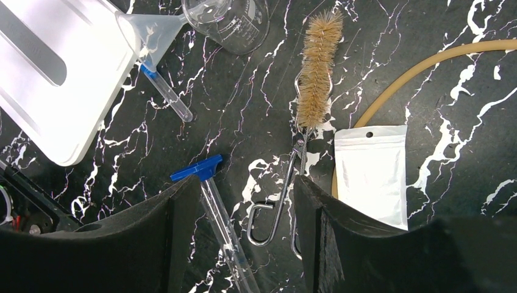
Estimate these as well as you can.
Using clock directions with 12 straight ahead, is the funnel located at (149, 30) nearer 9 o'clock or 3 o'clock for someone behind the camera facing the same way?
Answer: 9 o'clock
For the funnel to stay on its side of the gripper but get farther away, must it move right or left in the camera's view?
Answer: Left
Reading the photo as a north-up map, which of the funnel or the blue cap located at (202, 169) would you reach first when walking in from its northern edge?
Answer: The funnel
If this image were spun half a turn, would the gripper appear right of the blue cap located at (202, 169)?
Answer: No
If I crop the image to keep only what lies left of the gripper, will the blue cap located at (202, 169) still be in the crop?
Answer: Yes
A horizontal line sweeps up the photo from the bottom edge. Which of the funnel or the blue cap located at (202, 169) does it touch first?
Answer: The blue cap
